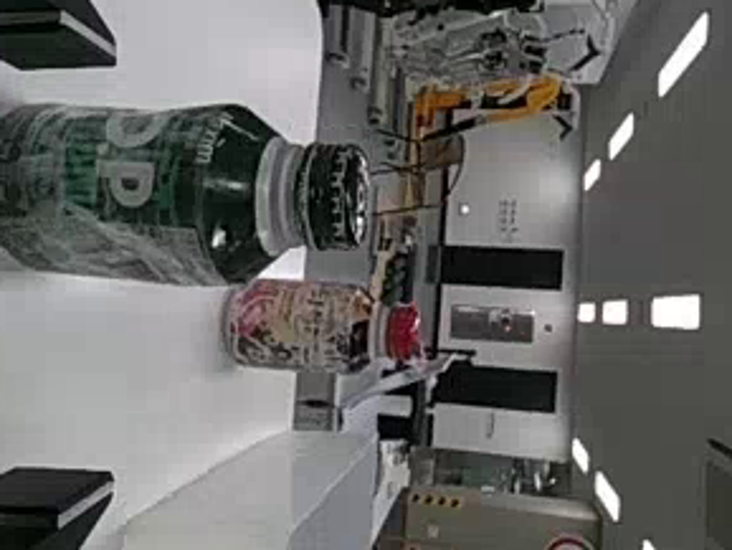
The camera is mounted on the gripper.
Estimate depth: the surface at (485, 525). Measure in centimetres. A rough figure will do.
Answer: about 795cm
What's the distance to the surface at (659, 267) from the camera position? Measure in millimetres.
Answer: about 5646mm
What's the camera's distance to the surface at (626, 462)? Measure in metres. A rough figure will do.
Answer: about 6.39m
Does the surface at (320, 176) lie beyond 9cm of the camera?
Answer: yes
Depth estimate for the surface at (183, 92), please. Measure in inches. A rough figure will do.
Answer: about 13in
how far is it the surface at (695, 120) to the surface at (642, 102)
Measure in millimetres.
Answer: about 1994mm
